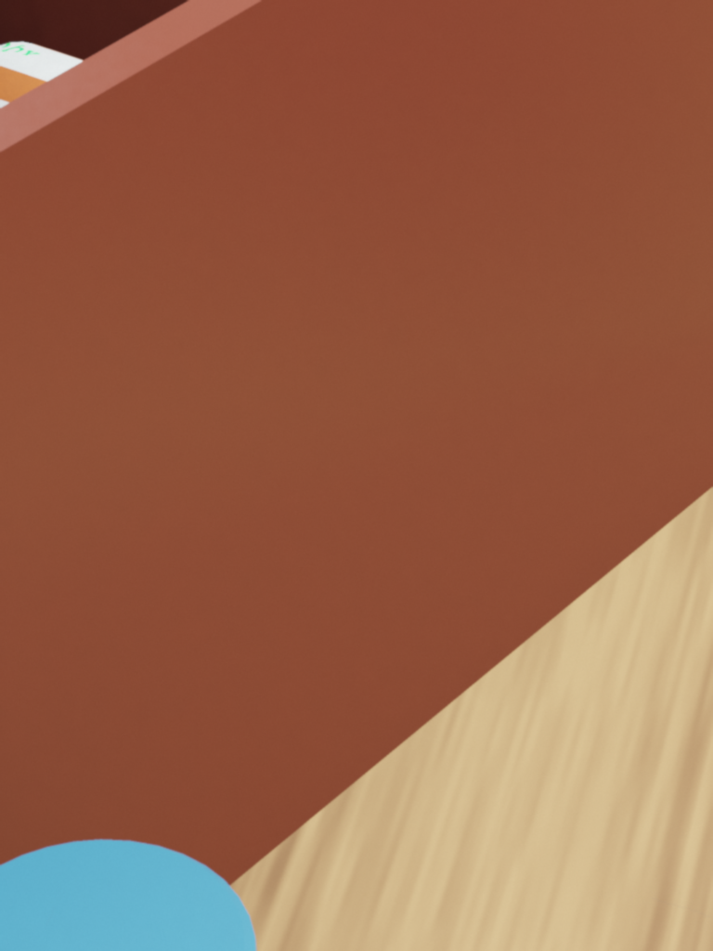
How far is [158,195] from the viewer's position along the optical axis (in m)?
0.592

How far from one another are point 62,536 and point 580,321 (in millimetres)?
177

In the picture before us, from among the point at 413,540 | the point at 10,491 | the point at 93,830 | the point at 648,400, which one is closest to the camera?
the point at 10,491

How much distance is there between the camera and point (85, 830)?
2.141 feet

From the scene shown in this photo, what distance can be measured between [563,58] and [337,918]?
207 millimetres

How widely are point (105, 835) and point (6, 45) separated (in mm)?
256

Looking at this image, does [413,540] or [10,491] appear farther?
[413,540]

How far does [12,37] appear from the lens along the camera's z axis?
0.945 m

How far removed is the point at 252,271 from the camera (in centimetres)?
62.4

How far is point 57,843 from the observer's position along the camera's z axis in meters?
0.646

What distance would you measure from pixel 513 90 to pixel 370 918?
195 millimetres

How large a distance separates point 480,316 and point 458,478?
43 millimetres

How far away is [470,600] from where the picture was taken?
29.17 inches

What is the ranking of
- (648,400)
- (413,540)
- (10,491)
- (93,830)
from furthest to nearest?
(648,400) > (413,540) > (93,830) > (10,491)

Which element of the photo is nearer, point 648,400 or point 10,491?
point 10,491

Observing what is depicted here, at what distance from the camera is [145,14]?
0.893m

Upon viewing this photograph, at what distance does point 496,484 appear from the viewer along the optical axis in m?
0.730

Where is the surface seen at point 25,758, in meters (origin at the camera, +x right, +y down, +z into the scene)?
(-0.070, 0.060, 0.626)

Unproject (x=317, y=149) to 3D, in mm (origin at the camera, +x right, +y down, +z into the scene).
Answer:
(-8, -69, 626)

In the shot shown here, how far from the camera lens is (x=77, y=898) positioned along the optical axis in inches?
22.07

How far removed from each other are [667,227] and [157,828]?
0.667 ft

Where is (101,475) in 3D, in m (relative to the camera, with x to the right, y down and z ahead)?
(-0.053, 0.000, 0.611)
